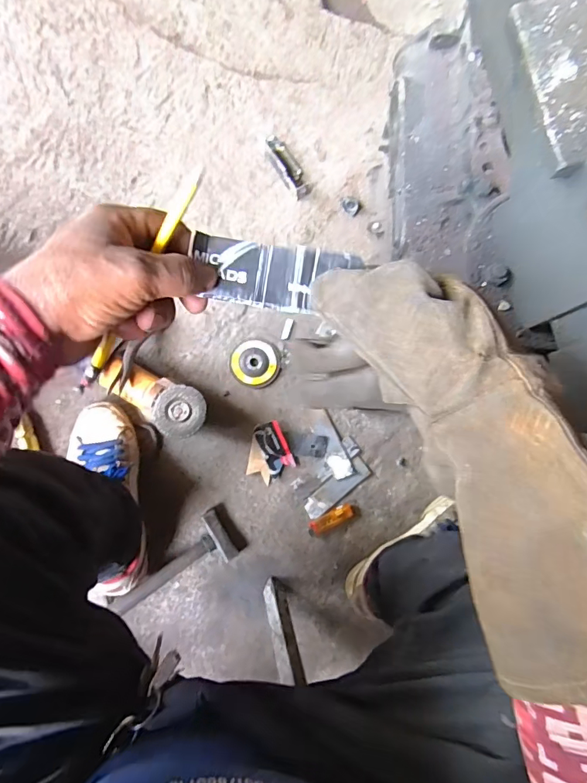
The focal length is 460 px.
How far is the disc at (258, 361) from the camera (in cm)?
77.1
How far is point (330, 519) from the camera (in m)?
0.736
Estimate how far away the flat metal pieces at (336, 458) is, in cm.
75.8
